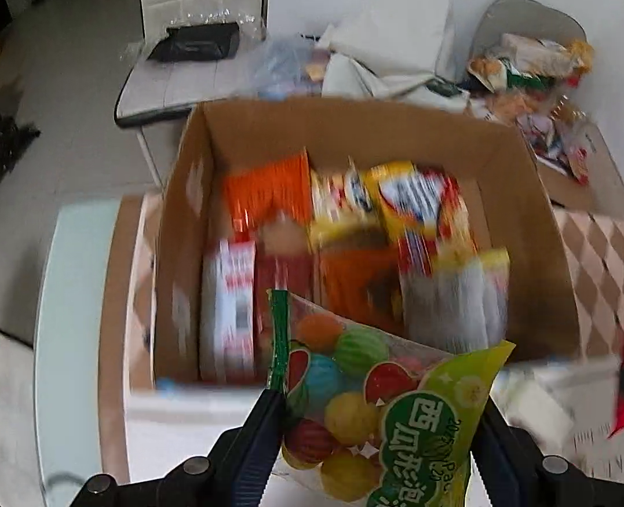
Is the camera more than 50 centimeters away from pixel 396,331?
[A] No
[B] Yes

[A]

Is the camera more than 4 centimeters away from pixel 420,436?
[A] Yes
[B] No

[A]

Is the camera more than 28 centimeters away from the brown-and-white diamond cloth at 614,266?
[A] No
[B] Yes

[B]

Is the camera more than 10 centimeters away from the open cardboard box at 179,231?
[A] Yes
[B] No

[A]

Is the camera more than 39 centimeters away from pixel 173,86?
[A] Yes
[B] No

[A]

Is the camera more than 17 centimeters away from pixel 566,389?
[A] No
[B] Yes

[B]

